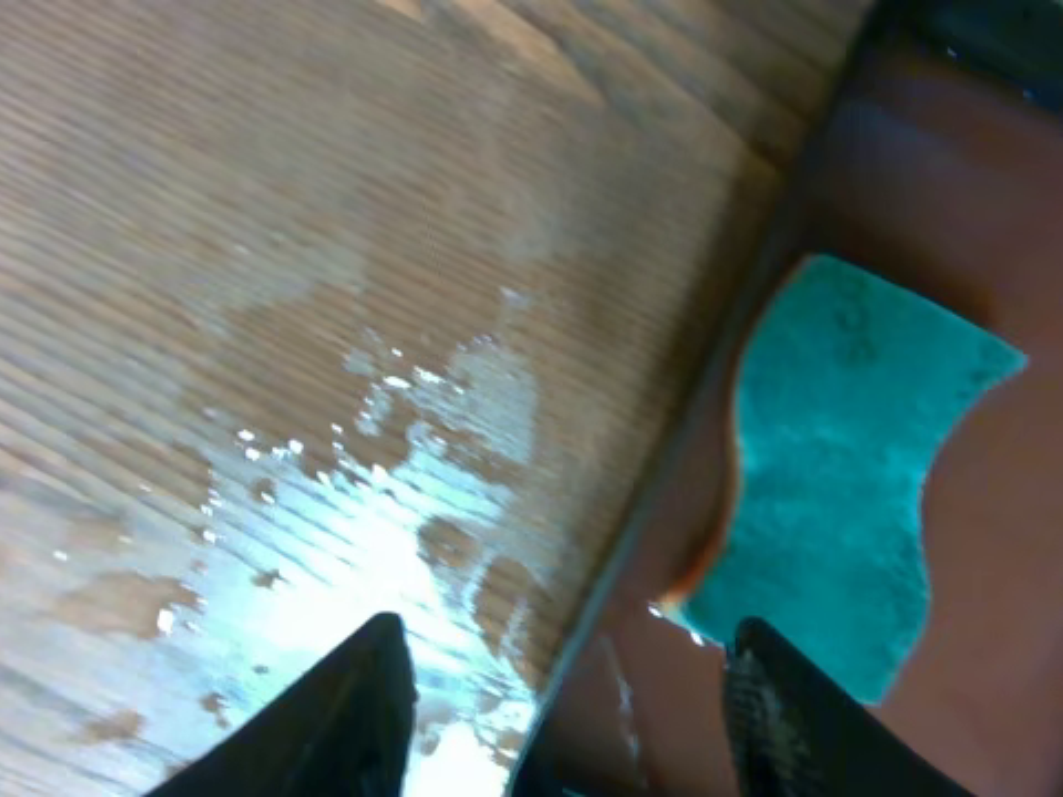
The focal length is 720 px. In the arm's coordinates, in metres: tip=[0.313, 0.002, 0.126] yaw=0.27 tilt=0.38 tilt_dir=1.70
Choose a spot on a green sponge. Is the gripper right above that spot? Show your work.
Green sponge: at (864, 375)
Where the gripper would land: (541, 470)
Error right in the picture ≈ 0.089 m
Error up in the picture ≈ 0.032 m
Picture right, in the arm's axes = (cos(yaw), sin(yaw)) = (cos(0.27), sin(0.27)) = (0.964, 0.267)
Picture up, in the arm's axes = (-sin(yaw), cos(yaw)) = (-0.267, 0.964)
Move = error right * picture right + error up * picture up = 0.089 * (0.964, 0.267) + 0.032 * (-0.267, 0.964) = (0.077, 0.055) m
New position = tip + move = (0.313, 0.002) + (0.077, 0.055) = (0.390, 0.057) m
Length of the move = sqrt(0.077^2 + 0.055^2) = 0.095 m
Lined up (within 0.02 m)? 0.095 >= 0.02, so no
